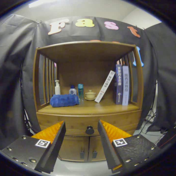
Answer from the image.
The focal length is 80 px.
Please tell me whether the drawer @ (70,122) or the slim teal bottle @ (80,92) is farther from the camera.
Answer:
Of the pair the drawer @ (70,122) and the slim teal bottle @ (80,92), the one farther out is the slim teal bottle.
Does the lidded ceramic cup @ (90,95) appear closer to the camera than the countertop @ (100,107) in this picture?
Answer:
No.
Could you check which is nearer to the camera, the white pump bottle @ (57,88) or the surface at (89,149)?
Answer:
Looking at the white pump bottle @ (57,88) and the surface at (89,149), what sits nearer the lens is the surface at (89,149).
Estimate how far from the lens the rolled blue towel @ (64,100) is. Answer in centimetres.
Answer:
From where the picture was taken, the rolled blue towel @ (64,100) is about 43.2 cm away.
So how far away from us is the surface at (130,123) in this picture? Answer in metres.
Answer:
The surface at (130,123) sits 0.326 m from the camera.
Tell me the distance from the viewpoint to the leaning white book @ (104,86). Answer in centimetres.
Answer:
Along the camera's viewing axis, the leaning white book @ (104,86) is 50.4 cm out.
